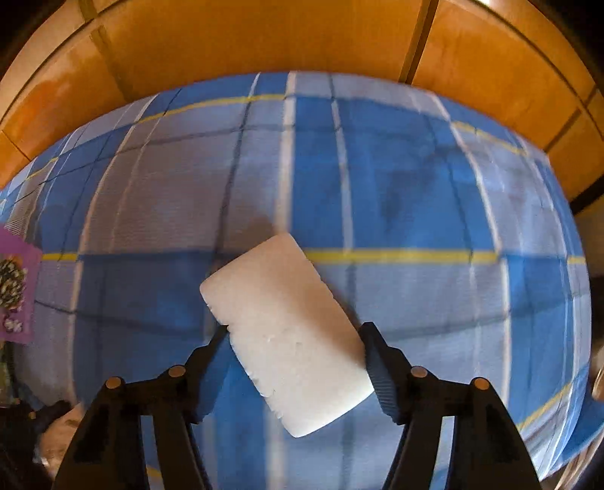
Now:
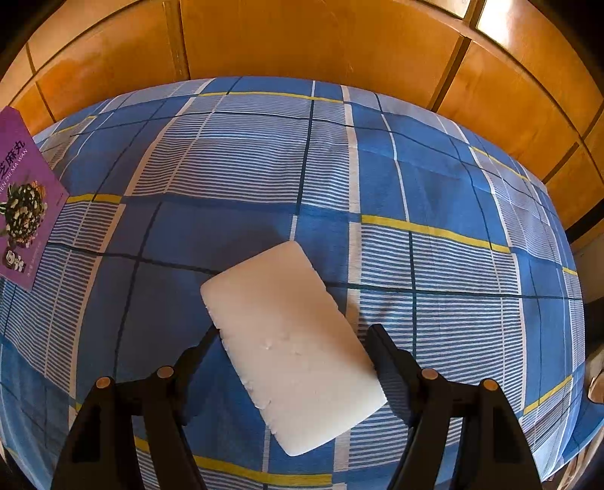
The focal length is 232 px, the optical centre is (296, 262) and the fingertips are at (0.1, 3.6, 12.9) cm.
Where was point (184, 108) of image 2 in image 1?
[124, 143]
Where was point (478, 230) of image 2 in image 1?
[454, 240]
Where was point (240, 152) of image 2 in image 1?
[169, 189]
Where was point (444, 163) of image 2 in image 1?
[412, 156]
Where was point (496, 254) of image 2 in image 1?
[477, 266]
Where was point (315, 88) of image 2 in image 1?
[256, 84]
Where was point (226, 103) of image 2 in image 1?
[161, 128]
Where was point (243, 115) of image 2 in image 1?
[174, 141]
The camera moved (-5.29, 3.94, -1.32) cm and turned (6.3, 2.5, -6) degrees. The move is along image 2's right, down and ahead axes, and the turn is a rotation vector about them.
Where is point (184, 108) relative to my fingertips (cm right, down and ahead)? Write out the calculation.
Match in image 1: (124, 143)
Lens distortion: too large to triangulate
Estimated depth ≈ 18.5 cm
Right of the camera ≈ -11.9 cm
Down from the camera ≈ -16.4 cm
Offset = (right, down, depth) - fingertips = (-11.9, -16.4, 18.5) - (0.1, 3.6, 12.9) = (-12.0, -20.0, 5.6) cm
Would the fingertips close on that exact spot? no
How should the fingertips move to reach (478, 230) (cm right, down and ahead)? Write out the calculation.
Match in image 1: (454, 240)
Lens distortion: too large to triangulate
Estimated depth ≈ 15.5 cm
Right of the camera ≈ 15.8 cm
Down from the camera ≈ -2.8 cm
Offset = (right, down, depth) - fingertips = (15.8, -2.8, 15.5) - (0.1, 3.6, 12.9) = (15.7, -6.4, 2.6) cm
Would the fingertips close on that exact spot? no
